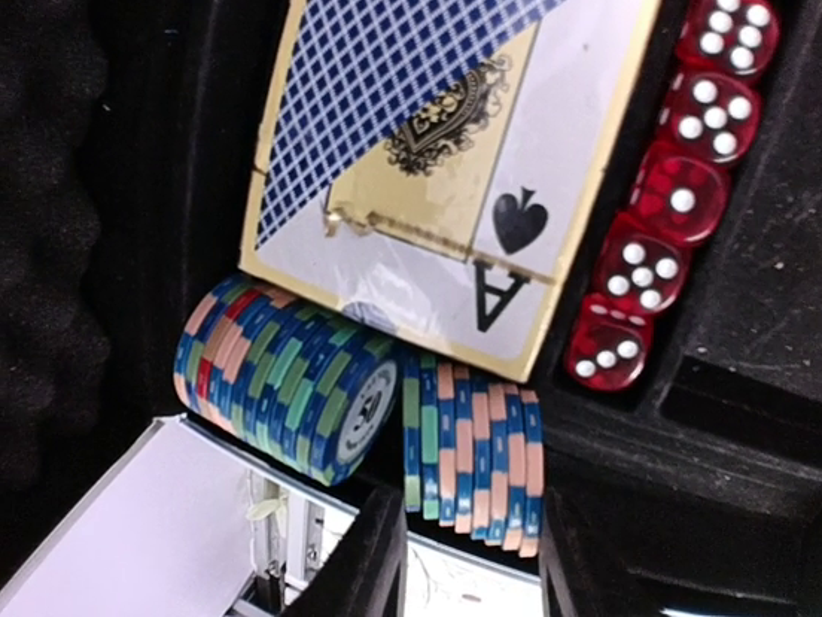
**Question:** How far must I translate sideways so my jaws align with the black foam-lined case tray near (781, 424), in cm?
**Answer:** Right 7.6 cm

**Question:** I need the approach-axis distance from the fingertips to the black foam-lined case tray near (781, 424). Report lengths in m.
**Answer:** 0.014 m

